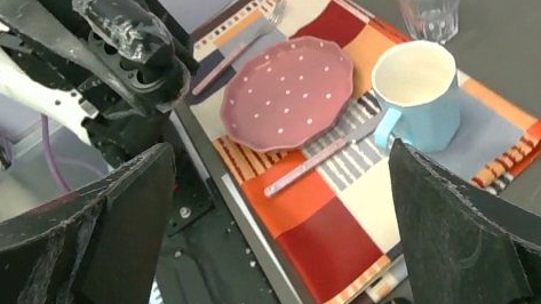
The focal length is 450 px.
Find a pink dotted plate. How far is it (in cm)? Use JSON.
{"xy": [289, 93], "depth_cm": 62.7}
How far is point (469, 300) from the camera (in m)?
0.085
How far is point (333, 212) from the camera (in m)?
0.502
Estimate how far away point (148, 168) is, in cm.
12.0
